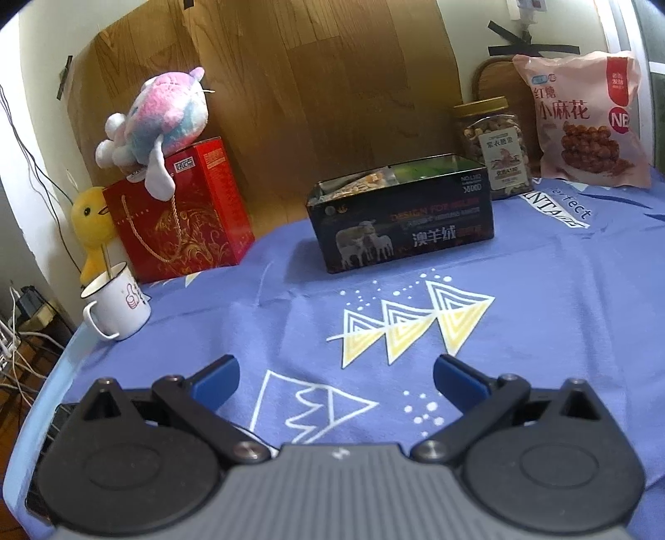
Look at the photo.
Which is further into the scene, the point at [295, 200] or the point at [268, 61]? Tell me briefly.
Farther: the point at [295, 200]
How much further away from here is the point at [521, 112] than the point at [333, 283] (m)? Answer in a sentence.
Depth difference is 0.083 metres.
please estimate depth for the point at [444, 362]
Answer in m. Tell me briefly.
Looks like 0.128 metres.
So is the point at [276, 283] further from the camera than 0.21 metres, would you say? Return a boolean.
True
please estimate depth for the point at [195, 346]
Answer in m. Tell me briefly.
0.304 metres or so.
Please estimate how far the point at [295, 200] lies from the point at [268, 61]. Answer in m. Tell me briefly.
0.260 metres or so.
